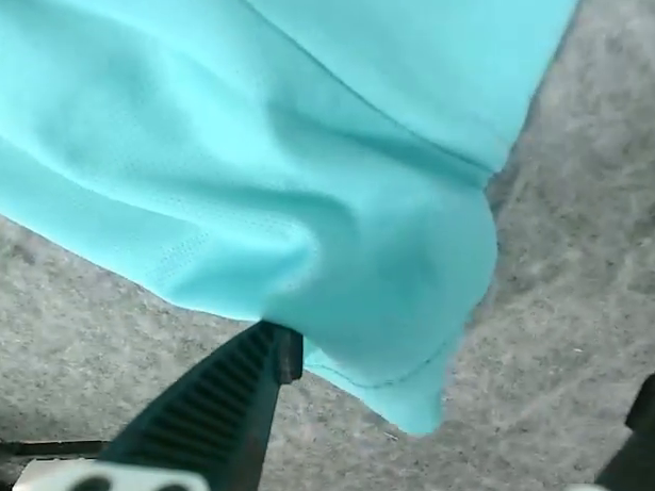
less depth (pixel (x=285, y=371) vs pixel (x=638, y=354)): Pixel (x=285, y=371)
pixel (x=38, y=76) camera range: 126 millimeters
estimated depth of pixel (x=546, y=312): 165 millimeters
